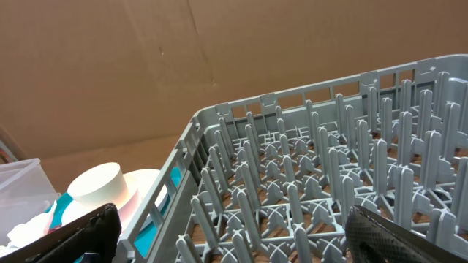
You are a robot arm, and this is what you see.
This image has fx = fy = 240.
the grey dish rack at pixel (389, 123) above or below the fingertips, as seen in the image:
Above.
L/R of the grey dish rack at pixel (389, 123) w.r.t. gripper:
Right.
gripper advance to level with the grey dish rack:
27.4cm.
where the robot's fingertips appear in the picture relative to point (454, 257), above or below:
Above.
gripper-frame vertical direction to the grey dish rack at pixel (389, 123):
Down.
